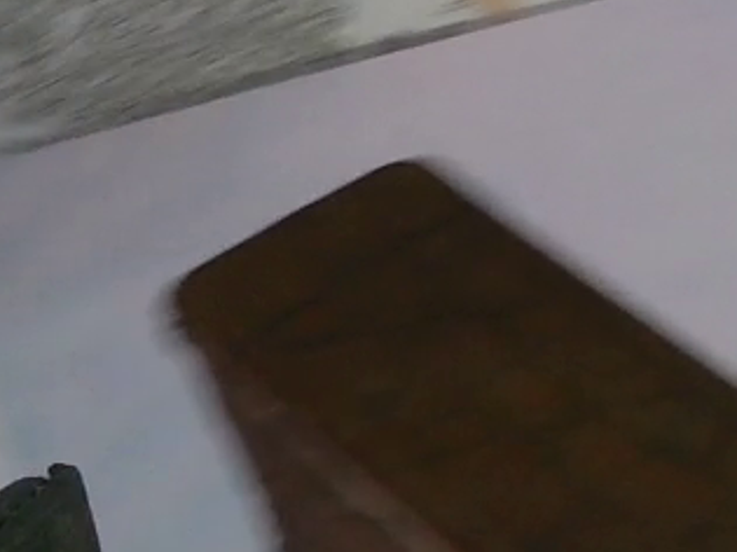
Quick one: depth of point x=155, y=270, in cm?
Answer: 18.5 cm.
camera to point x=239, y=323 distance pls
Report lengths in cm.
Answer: 18.7 cm.
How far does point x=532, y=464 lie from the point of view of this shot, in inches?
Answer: 7.8 in.
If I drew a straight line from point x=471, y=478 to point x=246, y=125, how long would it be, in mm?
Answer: 79 mm.
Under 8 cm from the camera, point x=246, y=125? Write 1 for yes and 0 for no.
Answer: 0
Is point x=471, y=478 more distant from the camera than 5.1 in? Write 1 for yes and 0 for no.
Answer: 1
